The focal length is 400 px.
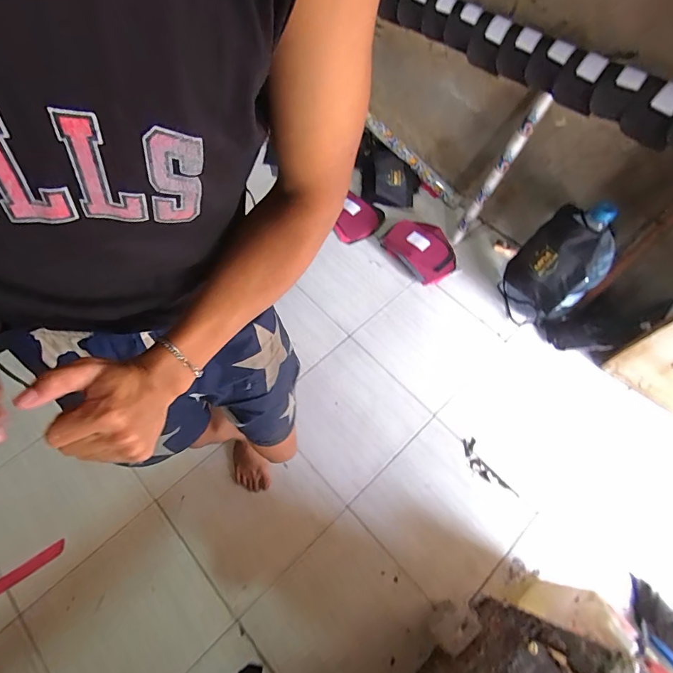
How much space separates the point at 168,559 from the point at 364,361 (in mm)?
832

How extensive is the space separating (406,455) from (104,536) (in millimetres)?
922

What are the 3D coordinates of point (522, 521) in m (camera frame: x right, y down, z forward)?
(0.539, 0.533, 1.154)

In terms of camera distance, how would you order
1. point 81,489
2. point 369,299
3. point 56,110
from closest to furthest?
point 56,110 < point 81,489 < point 369,299

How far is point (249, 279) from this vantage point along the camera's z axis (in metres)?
0.366

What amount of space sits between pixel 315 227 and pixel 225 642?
1151 mm

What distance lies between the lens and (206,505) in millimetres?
1200

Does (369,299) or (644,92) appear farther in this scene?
(369,299)

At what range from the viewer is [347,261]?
1.585 meters

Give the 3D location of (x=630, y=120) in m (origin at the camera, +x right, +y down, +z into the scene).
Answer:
(0.682, -0.501, 0.906)

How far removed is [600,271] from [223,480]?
1363 millimetres

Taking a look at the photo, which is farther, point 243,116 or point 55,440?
point 55,440

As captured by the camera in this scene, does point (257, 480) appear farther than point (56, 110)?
Yes

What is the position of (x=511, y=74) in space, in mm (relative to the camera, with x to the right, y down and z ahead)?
(470, -705, 1050)

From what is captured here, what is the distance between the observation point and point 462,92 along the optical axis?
1.375m

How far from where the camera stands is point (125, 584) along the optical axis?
111.5 cm

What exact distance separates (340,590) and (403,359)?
2.431ft

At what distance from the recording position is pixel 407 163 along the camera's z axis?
65.43 inches

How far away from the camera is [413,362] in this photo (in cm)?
145.5

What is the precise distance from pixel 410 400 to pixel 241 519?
0.639 m

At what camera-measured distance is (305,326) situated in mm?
1435

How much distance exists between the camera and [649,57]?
86.8cm

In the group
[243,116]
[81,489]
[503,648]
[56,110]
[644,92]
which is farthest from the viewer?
[81,489]
